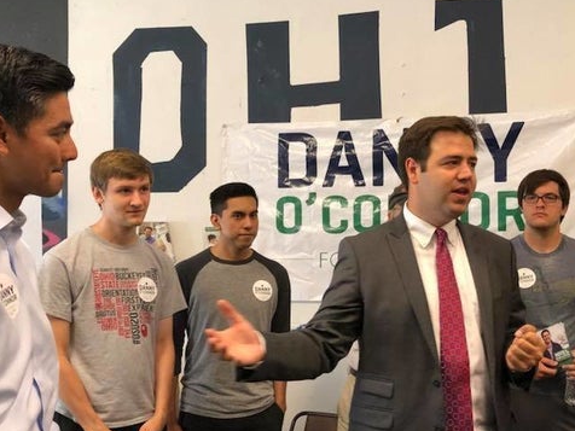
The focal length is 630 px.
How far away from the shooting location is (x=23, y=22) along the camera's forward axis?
12.6 feet

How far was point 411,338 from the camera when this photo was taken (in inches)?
61.1

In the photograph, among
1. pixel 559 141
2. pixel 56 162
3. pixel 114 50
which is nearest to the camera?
pixel 56 162

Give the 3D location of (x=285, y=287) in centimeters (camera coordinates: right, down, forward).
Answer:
(-1, 31, 266)

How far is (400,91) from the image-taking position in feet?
10.8

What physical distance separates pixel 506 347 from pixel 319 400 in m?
1.84

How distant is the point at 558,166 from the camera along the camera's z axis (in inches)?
121

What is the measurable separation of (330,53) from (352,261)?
2007mm

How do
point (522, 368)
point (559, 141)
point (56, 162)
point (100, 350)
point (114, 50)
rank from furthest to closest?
point (114, 50) → point (559, 141) → point (100, 350) → point (522, 368) → point (56, 162)

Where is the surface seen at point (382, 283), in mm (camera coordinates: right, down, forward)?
(243, 173, 1603)

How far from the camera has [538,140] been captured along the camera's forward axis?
3102mm

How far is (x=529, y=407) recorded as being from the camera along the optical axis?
247 centimetres

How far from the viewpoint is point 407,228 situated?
66.6 inches

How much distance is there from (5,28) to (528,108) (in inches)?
118

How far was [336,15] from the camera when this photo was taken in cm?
339

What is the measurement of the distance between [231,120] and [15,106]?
7.94 ft

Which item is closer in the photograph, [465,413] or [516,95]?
[465,413]

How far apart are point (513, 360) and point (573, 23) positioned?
2227 millimetres

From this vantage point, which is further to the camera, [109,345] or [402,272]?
[109,345]

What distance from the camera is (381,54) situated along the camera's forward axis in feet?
10.9

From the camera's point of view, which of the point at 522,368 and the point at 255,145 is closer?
the point at 522,368

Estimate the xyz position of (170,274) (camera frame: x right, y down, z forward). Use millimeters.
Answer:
(-430, 220, 2353)

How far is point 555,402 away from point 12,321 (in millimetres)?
2145
